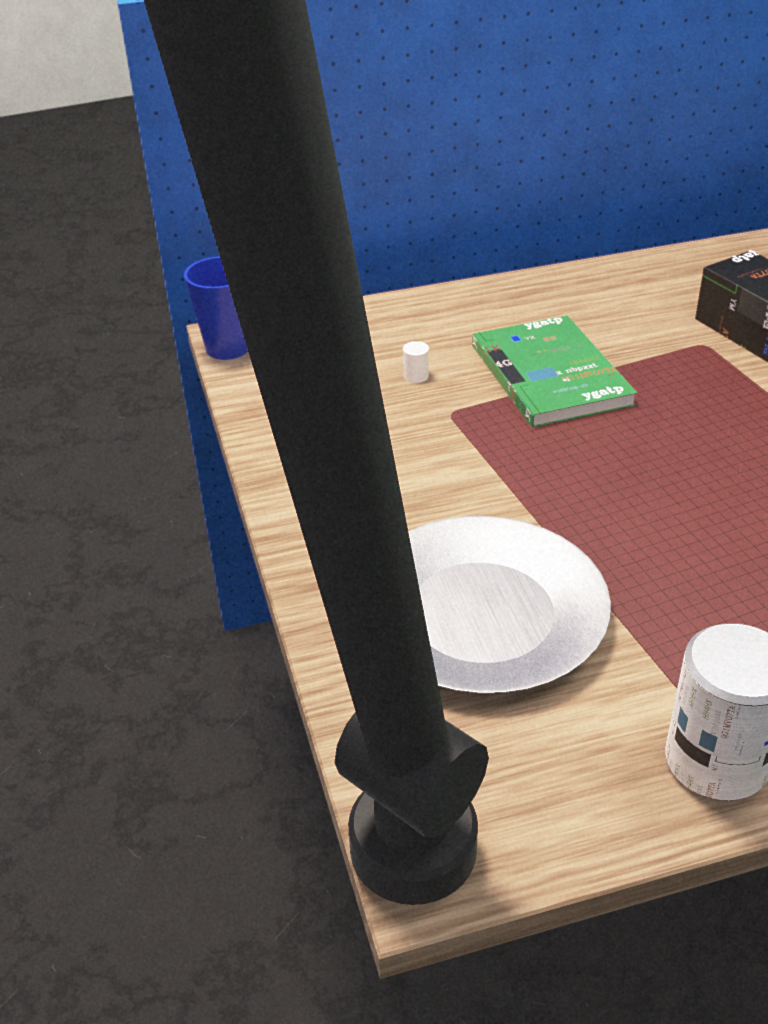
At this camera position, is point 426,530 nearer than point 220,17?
No

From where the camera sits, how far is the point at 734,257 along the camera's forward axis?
50.48 inches

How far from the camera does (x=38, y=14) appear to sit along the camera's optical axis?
3.50 meters

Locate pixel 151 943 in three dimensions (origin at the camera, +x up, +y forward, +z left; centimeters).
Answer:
(-53.5, 139.1, 28.8)

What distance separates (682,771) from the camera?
79.7 cm

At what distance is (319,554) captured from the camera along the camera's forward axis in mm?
533

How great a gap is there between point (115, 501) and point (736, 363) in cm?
122.4

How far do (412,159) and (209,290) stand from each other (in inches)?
14.13

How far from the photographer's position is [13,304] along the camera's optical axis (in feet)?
8.73

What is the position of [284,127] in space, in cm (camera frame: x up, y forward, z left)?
(12.8, 37.3, 3.3)

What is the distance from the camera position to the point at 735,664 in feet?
2.46

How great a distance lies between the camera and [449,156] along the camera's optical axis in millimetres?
1412

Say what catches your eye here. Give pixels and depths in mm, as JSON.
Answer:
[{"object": "plate", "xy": [506, 602], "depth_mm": 950}, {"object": "book", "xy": [552, 371], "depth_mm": 1202}]

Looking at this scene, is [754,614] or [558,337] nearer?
[754,614]

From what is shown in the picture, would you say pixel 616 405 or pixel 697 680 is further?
pixel 616 405

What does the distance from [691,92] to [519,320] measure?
0.42 meters

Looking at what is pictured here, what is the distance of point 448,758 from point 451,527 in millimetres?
363

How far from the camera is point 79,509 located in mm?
2056
